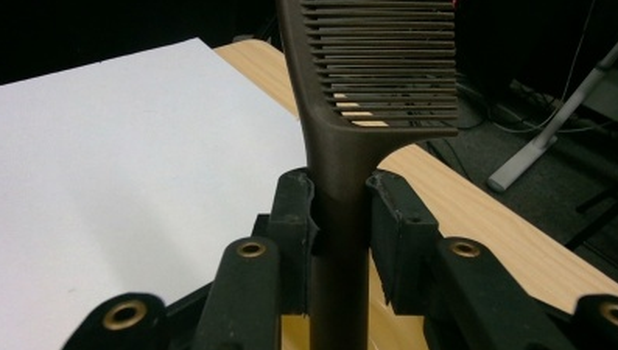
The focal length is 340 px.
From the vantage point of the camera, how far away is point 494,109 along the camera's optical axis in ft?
5.250

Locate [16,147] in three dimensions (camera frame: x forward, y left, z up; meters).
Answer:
(0.283, 0.245, 0.024)

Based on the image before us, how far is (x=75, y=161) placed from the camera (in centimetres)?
28.0

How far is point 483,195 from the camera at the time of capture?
0.332m

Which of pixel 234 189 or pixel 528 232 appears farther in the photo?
pixel 528 232

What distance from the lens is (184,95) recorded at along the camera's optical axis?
35.5cm

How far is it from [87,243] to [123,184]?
0.179 feet

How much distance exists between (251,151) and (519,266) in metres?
0.251

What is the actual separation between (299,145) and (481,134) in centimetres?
141.0

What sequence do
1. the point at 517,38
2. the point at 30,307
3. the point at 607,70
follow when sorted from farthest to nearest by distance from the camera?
the point at 517,38 > the point at 607,70 > the point at 30,307

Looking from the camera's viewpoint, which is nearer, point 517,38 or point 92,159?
point 92,159

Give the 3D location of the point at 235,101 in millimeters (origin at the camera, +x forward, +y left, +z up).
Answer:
(358, 77, 77)

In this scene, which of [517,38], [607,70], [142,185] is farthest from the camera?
[517,38]

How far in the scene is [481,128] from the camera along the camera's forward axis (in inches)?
60.10

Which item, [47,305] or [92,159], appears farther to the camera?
[92,159]

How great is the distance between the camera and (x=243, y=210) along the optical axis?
0.264 meters

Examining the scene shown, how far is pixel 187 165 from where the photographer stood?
28.9 cm

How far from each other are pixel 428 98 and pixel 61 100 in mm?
370

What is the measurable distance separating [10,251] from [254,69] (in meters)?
0.311

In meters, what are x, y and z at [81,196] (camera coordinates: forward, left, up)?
(0.257, 0.173, -0.017)

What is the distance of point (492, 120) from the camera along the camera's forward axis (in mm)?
1571

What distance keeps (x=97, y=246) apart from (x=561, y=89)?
183.5 cm

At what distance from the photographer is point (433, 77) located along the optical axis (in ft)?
0.275
